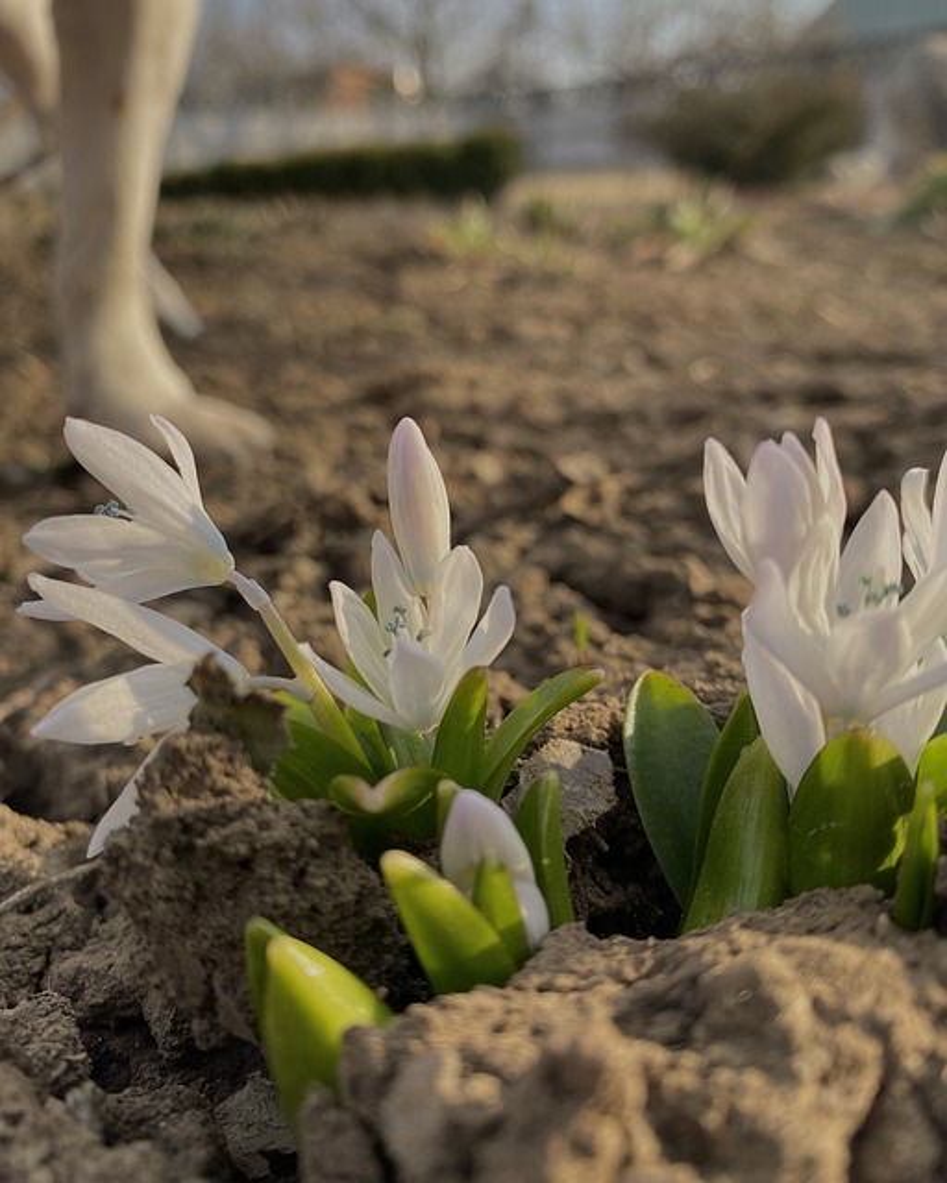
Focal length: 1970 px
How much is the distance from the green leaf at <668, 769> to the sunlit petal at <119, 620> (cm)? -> about 6.4 cm
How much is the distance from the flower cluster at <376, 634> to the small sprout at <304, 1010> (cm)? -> about 5.0 cm
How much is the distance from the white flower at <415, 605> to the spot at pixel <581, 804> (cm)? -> about 3.1 cm
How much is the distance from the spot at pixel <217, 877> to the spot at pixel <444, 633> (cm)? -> about 3.7 cm
